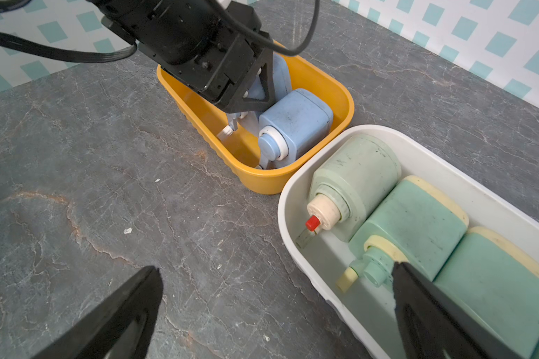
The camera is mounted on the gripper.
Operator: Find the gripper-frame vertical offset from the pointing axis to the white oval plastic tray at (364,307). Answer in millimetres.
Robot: It's 122 millimetres down in the gripper's frame.
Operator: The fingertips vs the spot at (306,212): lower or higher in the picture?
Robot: In the picture, the fingertips appear lower than the spot at (306,212).
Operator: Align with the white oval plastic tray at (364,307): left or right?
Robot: Should be right.
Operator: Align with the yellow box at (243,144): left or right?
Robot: Should be left.
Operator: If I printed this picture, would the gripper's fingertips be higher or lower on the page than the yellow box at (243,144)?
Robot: The gripper's fingertips are lower in the picture.
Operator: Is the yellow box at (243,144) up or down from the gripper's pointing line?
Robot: It's down.
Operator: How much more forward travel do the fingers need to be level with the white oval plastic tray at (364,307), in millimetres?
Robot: About 67 millimetres along the axis.
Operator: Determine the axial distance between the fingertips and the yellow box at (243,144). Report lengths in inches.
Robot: Around 9 inches forward.
